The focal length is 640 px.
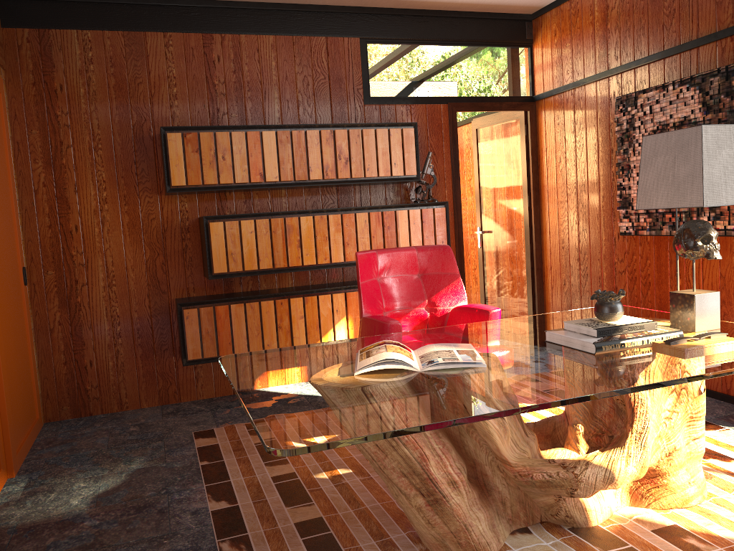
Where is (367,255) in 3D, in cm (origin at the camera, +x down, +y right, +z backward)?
(-10, 0, -336)

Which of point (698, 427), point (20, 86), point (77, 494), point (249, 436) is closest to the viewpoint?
point (698, 427)

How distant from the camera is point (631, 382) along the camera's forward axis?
5.72ft

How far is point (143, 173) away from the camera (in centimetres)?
402

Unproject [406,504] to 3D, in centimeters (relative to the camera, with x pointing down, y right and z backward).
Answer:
(73, 13, -205)

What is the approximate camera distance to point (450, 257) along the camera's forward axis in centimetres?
344

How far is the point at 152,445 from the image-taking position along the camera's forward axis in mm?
3383

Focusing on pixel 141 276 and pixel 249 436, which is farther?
pixel 141 276

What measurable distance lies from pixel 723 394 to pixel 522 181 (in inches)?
87.0

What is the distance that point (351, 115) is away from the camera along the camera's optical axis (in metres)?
4.44

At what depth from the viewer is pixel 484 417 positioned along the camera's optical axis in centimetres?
156

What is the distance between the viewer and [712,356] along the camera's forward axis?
1971mm

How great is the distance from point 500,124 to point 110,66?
2.97m

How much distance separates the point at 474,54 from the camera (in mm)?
4737

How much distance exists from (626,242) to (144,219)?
3.10 metres

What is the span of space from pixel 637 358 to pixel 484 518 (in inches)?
28.4

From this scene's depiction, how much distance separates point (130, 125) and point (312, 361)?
2.48 m

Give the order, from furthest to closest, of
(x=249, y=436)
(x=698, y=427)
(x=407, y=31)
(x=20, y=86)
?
(x=407, y=31), (x=20, y=86), (x=249, y=436), (x=698, y=427)

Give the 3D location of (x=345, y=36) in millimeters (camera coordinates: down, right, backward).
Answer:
(-1648, -151, -4382)

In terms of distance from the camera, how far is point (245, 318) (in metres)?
4.00

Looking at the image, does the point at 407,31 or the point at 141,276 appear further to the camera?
the point at 407,31

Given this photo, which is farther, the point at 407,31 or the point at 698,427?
the point at 407,31

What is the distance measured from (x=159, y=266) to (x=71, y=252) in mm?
523
